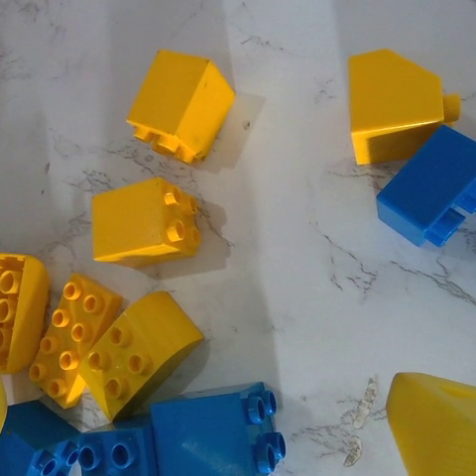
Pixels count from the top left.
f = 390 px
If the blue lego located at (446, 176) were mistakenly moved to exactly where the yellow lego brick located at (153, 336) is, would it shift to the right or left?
left

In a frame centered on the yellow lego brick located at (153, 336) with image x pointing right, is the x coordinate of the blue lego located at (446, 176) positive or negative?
positive

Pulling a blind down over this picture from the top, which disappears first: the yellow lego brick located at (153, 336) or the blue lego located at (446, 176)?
the blue lego

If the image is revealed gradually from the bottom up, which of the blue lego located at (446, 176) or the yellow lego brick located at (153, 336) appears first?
the yellow lego brick

